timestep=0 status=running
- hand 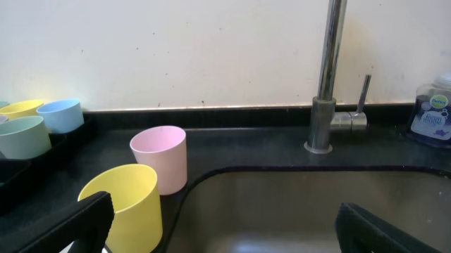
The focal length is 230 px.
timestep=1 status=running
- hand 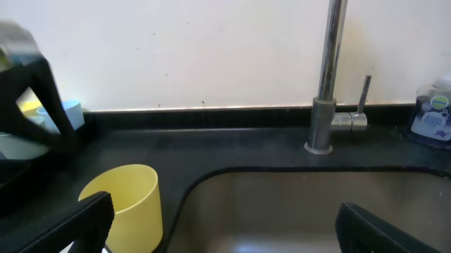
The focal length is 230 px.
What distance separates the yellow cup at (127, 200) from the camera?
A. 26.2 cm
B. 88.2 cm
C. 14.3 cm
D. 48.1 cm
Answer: A. 26.2 cm
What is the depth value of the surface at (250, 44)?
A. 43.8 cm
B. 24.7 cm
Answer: A. 43.8 cm
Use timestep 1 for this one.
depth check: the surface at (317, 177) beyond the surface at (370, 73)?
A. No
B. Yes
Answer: A. No
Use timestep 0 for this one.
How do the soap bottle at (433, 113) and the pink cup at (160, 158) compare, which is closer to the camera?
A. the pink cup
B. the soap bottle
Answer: A. the pink cup
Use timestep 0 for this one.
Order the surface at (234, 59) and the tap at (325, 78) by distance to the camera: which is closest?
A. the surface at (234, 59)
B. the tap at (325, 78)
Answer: B. the tap at (325, 78)
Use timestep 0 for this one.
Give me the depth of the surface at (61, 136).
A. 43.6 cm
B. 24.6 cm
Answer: A. 43.6 cm
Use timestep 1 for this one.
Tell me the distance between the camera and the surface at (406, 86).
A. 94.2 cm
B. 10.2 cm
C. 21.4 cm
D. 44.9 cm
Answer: D. 44.9 cm
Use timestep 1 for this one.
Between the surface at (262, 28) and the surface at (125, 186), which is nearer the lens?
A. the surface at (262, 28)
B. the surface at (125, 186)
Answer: B. the surface at (125, 186)
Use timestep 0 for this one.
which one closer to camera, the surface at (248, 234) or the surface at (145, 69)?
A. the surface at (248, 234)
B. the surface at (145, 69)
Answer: A. the surface at (248, 234)
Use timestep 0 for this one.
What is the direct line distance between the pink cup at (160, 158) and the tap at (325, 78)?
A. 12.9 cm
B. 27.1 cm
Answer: B. 27.1 cm
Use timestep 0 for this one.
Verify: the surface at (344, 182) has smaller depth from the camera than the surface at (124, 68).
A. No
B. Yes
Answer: B. Yes
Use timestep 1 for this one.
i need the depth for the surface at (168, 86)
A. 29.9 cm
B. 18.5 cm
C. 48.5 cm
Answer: C. 48.5 cm
